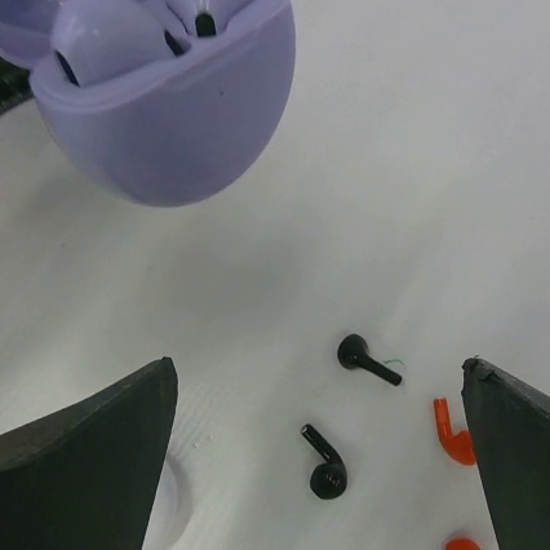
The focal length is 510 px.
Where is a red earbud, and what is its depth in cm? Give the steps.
Position in the image: (458, 446)
Edges: (434, 408), (473, 464)
Span in the image = sqrt((473 - 434)^2 + (464 - 408)^2) = 68 px
Physical span: about 2.9 cm
Distance = focal length * physical span / span in the image = 510 * 2.9 / 68 = 21.8 cm
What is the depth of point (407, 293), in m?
0.248
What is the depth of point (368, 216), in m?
0.258
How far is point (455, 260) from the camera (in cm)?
25.6
